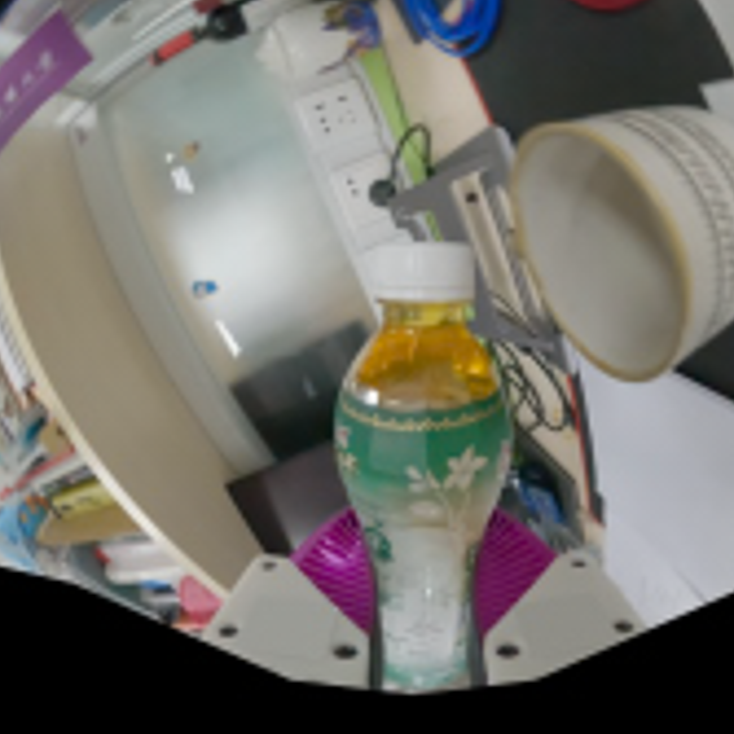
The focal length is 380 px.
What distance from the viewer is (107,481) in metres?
0.319

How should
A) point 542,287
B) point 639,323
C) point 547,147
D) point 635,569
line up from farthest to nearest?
point 635,569 > point 542,287 > point 639,323 > point 547,147

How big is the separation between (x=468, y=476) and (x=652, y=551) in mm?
343

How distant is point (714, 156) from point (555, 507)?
553mm

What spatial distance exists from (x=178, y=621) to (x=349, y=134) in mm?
857

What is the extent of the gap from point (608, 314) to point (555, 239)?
0.037 m

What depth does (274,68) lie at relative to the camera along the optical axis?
12.69 inches

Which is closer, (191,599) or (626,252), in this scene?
(626,252)

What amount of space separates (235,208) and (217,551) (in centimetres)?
45.8

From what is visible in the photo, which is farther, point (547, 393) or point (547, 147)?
point (547, 393)

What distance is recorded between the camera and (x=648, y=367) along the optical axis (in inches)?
3.81

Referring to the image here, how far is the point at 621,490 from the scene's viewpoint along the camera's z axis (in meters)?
0.303

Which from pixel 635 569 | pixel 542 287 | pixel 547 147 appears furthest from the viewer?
pixel 635 569

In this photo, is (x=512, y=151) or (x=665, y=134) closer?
(x=665, y=134)

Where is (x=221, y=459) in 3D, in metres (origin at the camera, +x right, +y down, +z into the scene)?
(-0.238, 0.150, 0.583)

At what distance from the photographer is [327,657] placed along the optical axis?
2.46 inches

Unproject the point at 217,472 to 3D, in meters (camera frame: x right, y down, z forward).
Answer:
(-0.235, 0.164, 0.551)

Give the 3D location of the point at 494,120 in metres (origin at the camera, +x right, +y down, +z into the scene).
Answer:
(0.095, -0.194, 0.246)

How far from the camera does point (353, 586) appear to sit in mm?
92

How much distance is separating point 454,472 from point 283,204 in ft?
1.572

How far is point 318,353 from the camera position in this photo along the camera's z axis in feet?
1.864

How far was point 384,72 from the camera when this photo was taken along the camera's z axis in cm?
38.9

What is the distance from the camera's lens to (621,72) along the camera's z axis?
10.6 cm
